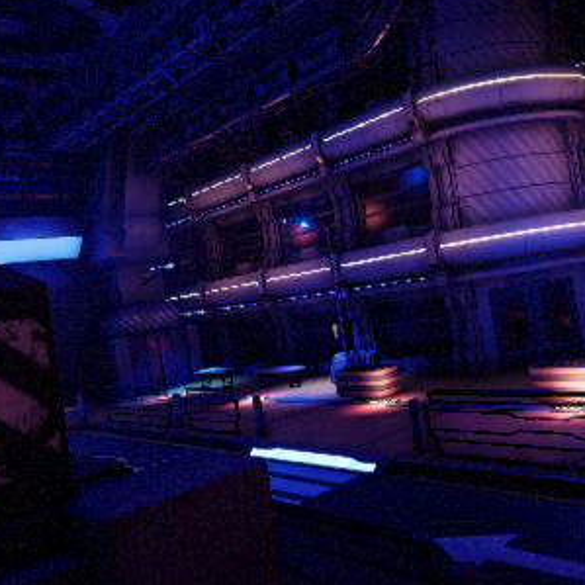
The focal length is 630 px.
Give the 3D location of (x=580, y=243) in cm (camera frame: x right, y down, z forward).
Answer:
(892, -152, 1801)

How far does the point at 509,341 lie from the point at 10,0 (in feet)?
55.7

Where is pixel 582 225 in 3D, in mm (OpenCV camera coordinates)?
(8925, -2056, 17865)

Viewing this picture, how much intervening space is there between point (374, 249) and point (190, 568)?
64.3ft

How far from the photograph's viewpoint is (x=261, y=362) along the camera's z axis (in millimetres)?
30023

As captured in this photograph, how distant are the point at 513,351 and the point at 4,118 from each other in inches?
793

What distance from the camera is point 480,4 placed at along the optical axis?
18.8m

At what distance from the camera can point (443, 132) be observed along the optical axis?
752 inches

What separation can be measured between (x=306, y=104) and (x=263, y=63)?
7.50ft

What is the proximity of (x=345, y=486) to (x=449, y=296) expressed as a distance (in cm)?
989

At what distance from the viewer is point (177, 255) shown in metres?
35.8

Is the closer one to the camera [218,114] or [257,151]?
[218,114]

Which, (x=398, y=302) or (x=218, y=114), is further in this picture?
(x=218, y=114)

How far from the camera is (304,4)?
20.1m

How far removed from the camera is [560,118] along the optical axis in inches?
729

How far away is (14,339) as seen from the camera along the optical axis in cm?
298

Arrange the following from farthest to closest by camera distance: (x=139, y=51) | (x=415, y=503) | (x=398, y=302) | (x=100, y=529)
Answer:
(x=398, y=302) > (x=139, y=51) > (x=415, y=503) > (x=100, y=529)

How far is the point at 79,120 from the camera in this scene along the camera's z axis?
885 inches

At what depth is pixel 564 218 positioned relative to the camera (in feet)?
58.6

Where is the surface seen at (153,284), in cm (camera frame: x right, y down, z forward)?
(-638, -51, 3235)

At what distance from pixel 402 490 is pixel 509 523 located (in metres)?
2.61

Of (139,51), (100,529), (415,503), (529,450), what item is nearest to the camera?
(100,529)

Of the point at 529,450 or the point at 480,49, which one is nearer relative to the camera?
the point at 529,450
